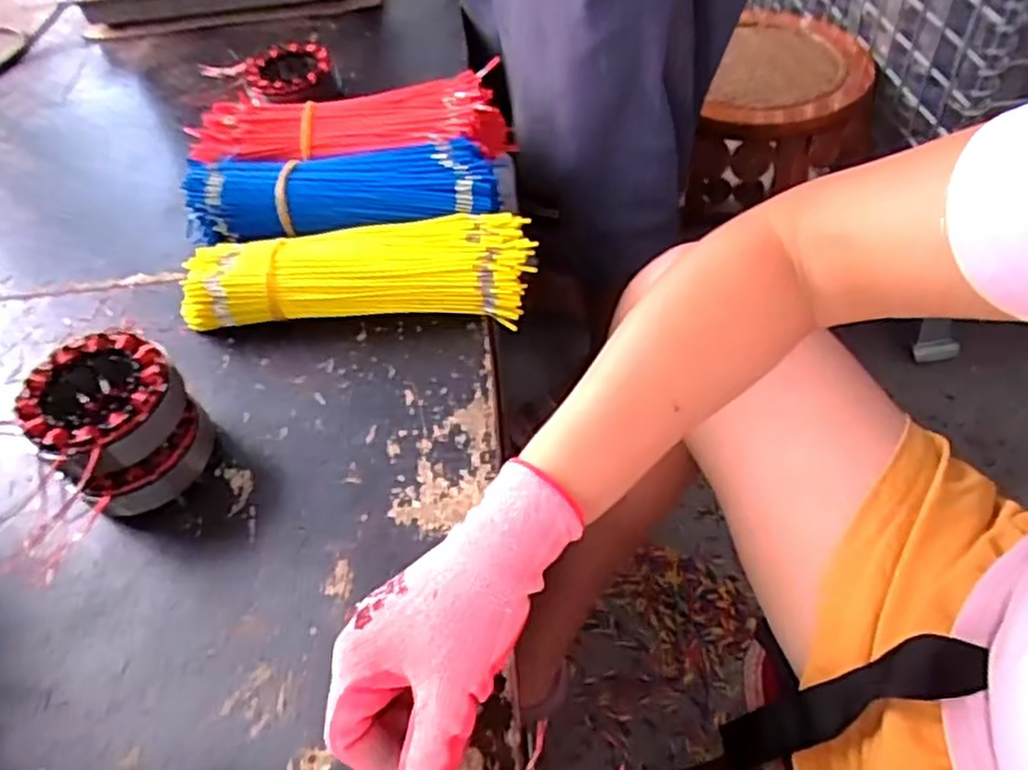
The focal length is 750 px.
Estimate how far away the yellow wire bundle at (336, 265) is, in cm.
55.4
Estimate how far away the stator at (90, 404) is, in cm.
44.7
